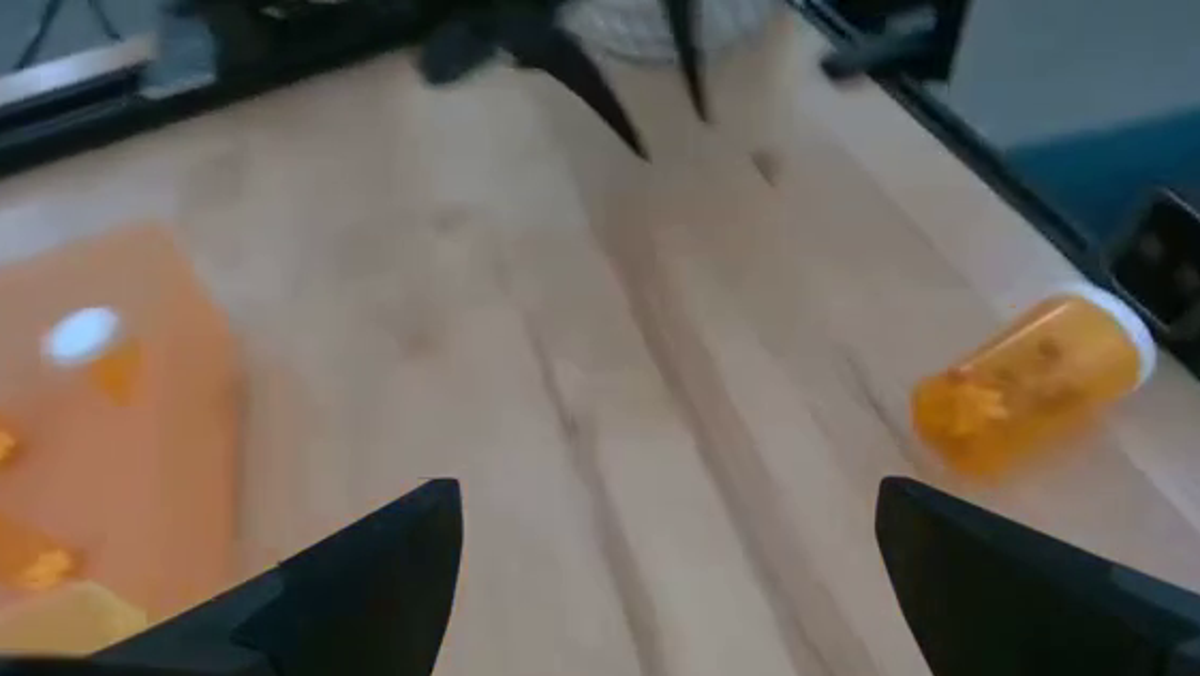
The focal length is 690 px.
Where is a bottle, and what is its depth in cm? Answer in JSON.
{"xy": [1068, 356], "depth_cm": 22.6}
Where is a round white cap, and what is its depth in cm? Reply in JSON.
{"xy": [1106, 298], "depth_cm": 23.4}
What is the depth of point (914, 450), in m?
0.256
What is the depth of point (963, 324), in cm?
28.6
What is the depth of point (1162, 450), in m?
0.240
